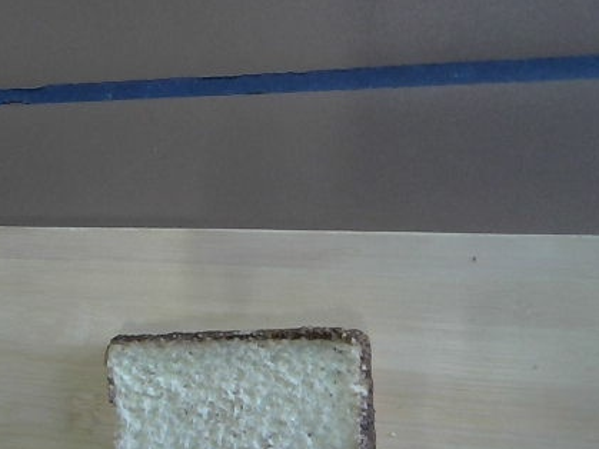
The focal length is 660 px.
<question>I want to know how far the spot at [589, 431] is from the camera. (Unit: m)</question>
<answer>Roughly 0.252 meters.</answer>
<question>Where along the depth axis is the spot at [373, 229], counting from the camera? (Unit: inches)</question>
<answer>Roughly 11.3 inches.</answer>
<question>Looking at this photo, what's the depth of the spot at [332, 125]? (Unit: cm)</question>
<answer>Roughly 29.9 centimeters.</answer>
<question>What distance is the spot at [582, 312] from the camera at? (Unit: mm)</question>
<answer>Roughly 258 millimeters.</answer>
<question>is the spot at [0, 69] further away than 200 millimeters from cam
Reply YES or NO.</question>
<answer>YES.</answer>
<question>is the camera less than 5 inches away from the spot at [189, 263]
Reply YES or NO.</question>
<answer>NO.</answer>
